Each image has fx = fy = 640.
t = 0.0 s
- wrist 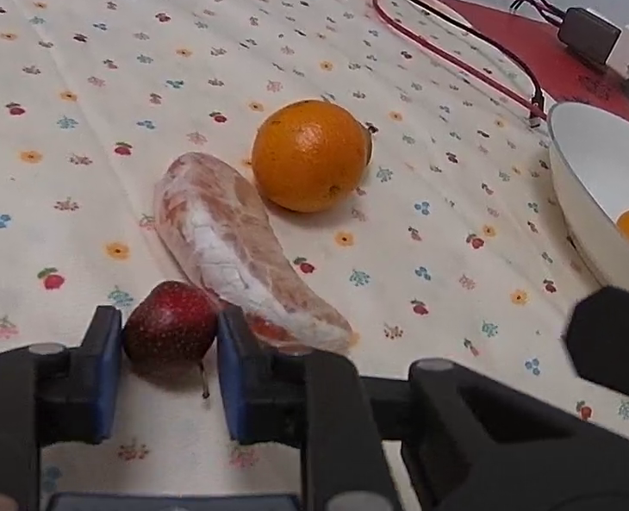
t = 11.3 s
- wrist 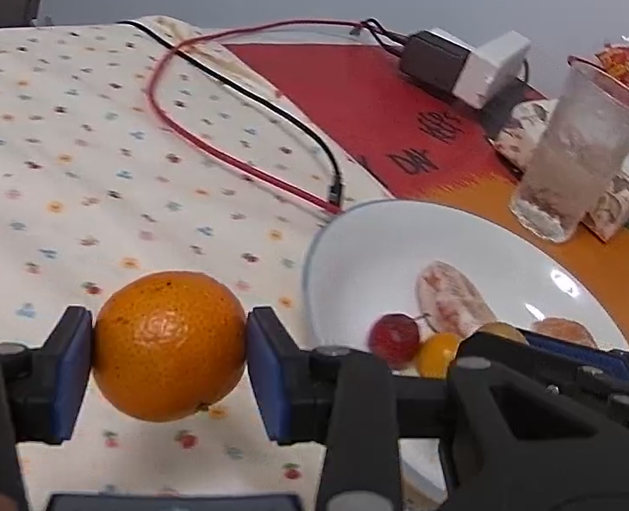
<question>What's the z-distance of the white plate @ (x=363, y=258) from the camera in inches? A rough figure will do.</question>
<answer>Its depth is about 13 in.</answer>
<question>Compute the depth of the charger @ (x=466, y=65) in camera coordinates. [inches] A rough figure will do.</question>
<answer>Close to 23 in.</answer>
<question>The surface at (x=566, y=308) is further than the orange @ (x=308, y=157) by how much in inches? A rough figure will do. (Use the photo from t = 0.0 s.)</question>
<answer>I'd say 2 in.</answer>
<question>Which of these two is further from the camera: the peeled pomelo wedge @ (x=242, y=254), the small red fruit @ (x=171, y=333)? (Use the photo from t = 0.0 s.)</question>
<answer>The more distant is the peeled pomelo wedge.</answer>
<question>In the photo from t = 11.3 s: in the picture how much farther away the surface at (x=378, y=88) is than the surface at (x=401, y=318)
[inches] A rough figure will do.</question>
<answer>By about 12 in.</answer>
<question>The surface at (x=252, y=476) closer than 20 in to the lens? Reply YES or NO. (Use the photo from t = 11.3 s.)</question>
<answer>YES</answer>
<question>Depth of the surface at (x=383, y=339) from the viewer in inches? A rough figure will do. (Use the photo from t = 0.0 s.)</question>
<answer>9 in from the camera.</answer>
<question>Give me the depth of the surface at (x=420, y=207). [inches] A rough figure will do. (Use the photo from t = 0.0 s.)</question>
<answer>The surface at (x=420, y=207) sits about 11 in away.</answer>
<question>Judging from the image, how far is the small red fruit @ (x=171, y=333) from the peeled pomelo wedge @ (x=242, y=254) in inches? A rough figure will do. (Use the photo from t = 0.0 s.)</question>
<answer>Looks like 2 in.</answer>
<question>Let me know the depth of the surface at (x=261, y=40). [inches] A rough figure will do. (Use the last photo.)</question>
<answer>Estimated at 23 in.</answer>
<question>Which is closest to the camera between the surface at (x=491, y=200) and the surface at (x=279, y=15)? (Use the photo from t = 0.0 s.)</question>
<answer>The surface at (x=491, y=200) is closer to the camera.</answer>
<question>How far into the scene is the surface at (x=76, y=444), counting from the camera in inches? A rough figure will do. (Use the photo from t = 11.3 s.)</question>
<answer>Depth: 9 in.</answer>
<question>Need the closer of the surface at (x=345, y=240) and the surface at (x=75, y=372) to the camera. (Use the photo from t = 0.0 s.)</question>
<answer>That's the surface at (x=75, y=372).</answer>
